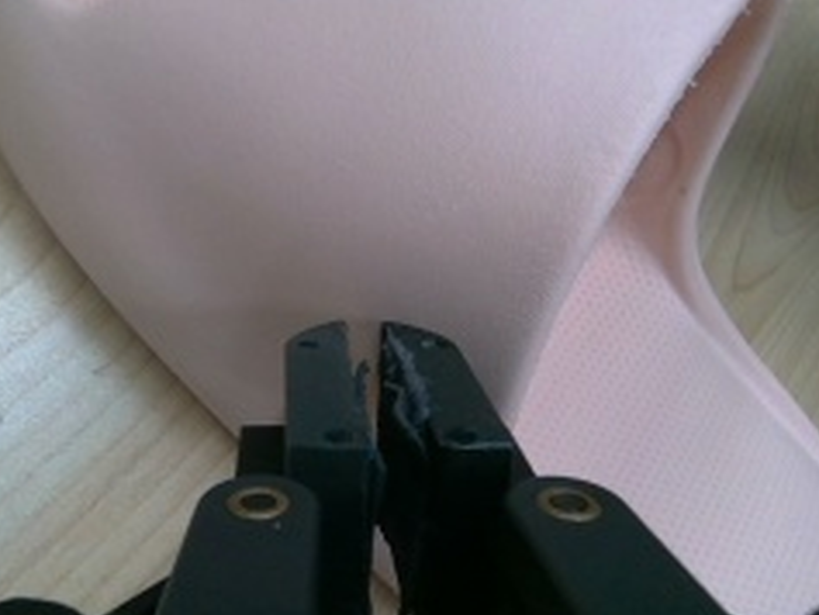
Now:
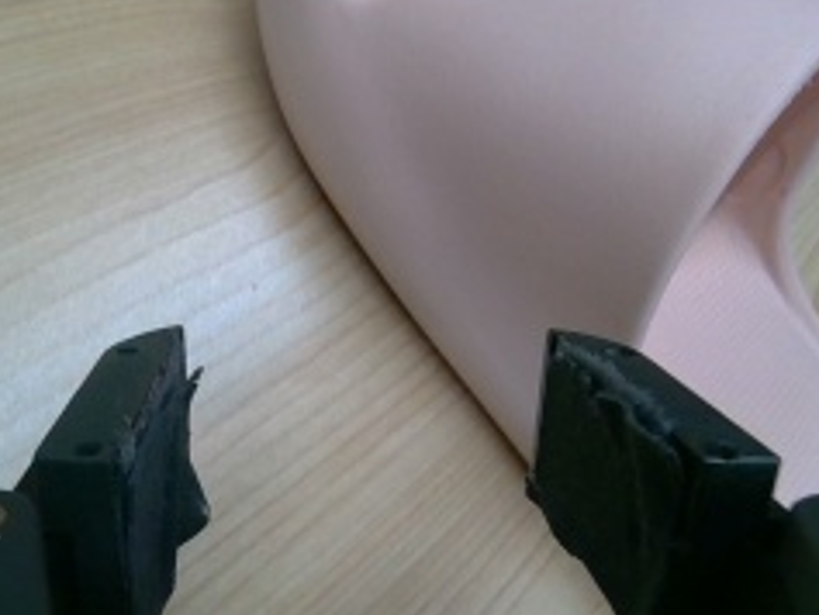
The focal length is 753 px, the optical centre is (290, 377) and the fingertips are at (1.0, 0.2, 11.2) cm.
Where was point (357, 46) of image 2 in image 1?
[71, 66]
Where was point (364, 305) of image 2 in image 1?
[160, 414]
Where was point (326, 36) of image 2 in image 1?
[31, 55]
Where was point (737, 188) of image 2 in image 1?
[625, 186]
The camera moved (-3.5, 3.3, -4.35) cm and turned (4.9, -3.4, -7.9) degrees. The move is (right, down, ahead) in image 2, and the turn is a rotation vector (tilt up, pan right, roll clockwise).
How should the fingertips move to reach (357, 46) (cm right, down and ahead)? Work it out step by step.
Same point in image 1: (71, 66)
Lens distortion: small
With the camera's turn undone = (71, 66) rotated by (-4.9, 3.4, 7.9) degrees = (163, 120)
Disparity in x = 163 - 357 = -194 px
Pixels from centre = 163 - 290 = -127 px
Depth = (focal length · move right - pixels from centre · move ahead) / disparity = (753 · (-3.5) - (-127) · (-4.35)) / (-194) = (-2635.5 - 552.45) / (-194) = -3187.95 / (-194) = 16.4 cm
Right of the camera = (x - centre x) · depth / focal length = (357 - 290) · 16.4 / 753 = 1.5 cm
Down from the camera = (y - centre y) · depth / focal length = (46 - 377) · 16.4 / 753 = -7.2 cm
From the fingertips = (right, down, depth) - fingertips = (1.5, -7.2, 16.4) - (1.0, 0.2, 11.2) = (0.5, -7.4, 5.2) cm
Is that point where the fingertips would close? no
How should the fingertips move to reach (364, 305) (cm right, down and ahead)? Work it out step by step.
Same point in image 1: (160, 414)
Lens distortion: small
With the camera's turn undone = (160, 414) rotated by (-4.9, 3.4, 7.9) degrees = (196, 463)
Disparity in x = 196 - 364 = -168 px
Pixels from centre = 196 - 290 = -94 px
Depth = (focal length · move right - pixels from centre · move ahead) / disparity = (753 · (-3.5) - (-94) · (-4.35)) / (-168) = (-2635.5 - 408.9) / (-168) = -3044.4 / (-168) = 18.1 cm
Right of the camera = (x - centre x) · depth / focal length = (364 - 290) · 18.1 / 753 = 1.8 cm
Down from the camera = (y - centre y) · depth / focal length = (305 - 377) · 18.1 / 753 = -1.7 cm
From the fingertips = (right, down, depth) - fingertips = (1.8, -1.7, 18.1) - (1.0, 0.2, 11.2) = (0.8, -1.9, 6.9) cm
Is that point where the fingertips would close? no
